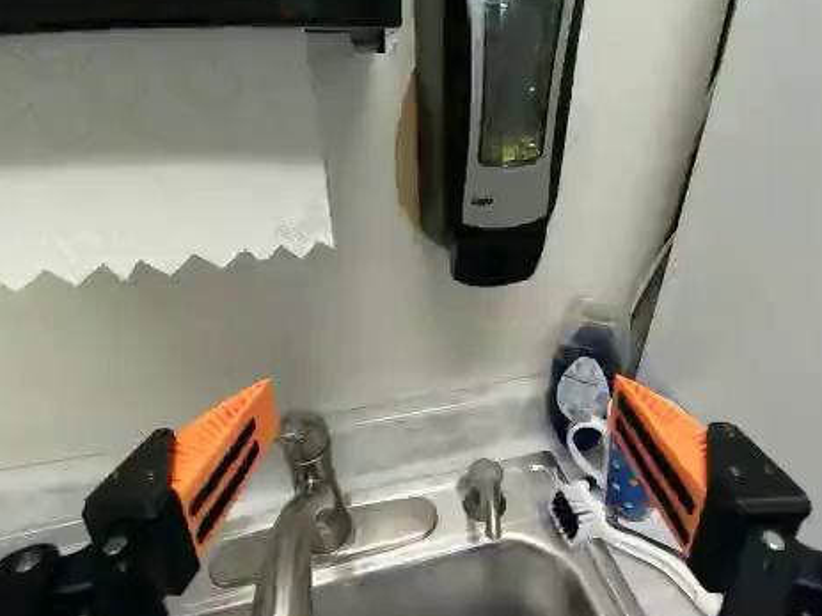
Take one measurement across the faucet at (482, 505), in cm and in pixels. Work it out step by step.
Physical span ~ 8.9 cm
Endpoints: (478, 461), (486, 536)
Span in pixels = sqrt((486 - 478)**2 + (536 - 461)**2) = 75 px
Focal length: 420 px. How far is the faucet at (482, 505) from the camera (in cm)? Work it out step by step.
Depth = focal length * physical span / span in pixels = 420 * 8.9 / 75 = 49.8 cm
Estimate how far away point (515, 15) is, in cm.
29.3
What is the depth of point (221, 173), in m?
0.216
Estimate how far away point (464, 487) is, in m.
0.561
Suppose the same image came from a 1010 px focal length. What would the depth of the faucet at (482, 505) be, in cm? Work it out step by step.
Depth = focal length * physical span / span in pixels = 1010 * 8.9 / 75 = 119.9 cm
